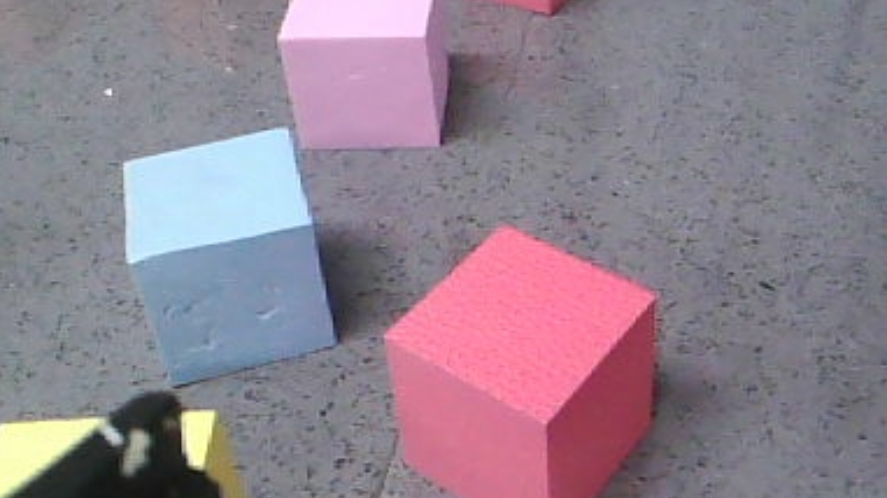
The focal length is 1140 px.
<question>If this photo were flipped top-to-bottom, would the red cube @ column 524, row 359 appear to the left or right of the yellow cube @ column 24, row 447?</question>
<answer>Right.</answer>
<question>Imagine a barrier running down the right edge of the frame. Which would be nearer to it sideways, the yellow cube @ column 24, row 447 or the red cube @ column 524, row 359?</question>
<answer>The red cube.</answer>
